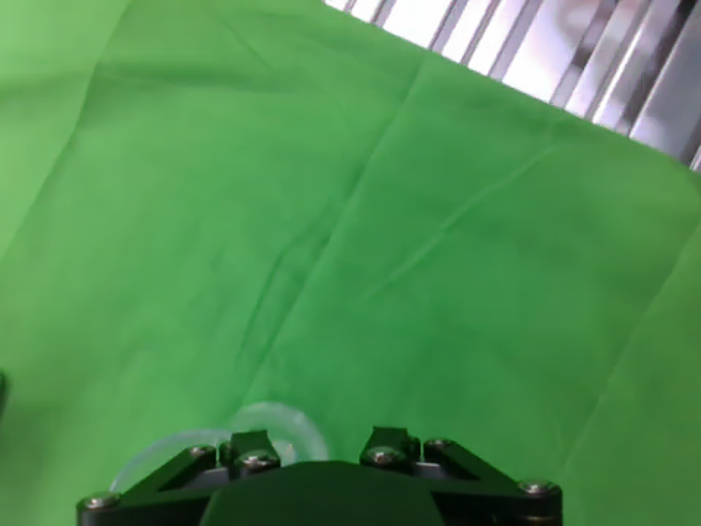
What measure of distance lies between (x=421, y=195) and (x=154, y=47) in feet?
0.63

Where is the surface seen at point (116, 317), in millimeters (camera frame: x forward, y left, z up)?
(407, 146, -34)

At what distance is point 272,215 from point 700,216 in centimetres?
24.4

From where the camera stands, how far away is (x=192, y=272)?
404 mm

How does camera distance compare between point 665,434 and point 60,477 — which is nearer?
point 665,434

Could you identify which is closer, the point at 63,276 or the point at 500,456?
the point at 500,456

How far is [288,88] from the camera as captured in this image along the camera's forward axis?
1.325 ft

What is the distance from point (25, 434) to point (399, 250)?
0.847ft

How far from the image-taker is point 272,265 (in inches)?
15.75

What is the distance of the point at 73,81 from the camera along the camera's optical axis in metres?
0.42

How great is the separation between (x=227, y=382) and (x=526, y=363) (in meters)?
0.18

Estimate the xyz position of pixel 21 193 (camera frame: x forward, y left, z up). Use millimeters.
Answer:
(416, 210, 44)

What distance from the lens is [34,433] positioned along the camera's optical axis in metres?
0.41

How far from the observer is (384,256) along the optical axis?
39.4 cm

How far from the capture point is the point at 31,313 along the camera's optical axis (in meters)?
0.41

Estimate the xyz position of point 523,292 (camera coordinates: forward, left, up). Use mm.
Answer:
(385, -100, -17)

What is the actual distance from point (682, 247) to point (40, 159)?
0.39 metres

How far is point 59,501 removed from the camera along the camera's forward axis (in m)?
0.40

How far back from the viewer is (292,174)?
402 millimetres

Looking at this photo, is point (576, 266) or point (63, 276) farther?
point (63, 276)

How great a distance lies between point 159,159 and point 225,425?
16.9cm
